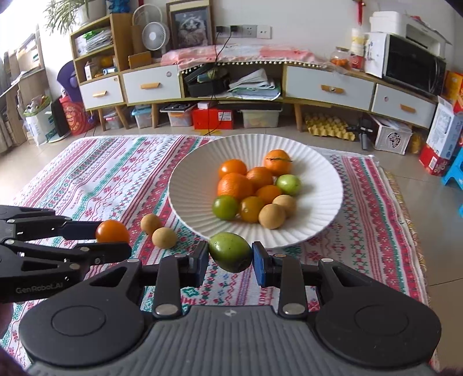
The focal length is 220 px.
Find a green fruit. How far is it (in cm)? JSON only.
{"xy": [229, 250], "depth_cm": 12.9}
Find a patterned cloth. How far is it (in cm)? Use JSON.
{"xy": [102, 178], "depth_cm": 33.9}
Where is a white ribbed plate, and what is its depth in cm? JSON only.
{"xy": [193, 180], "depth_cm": 27.8}
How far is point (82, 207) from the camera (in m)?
0.283
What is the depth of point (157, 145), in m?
0.399
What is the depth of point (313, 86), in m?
0.911
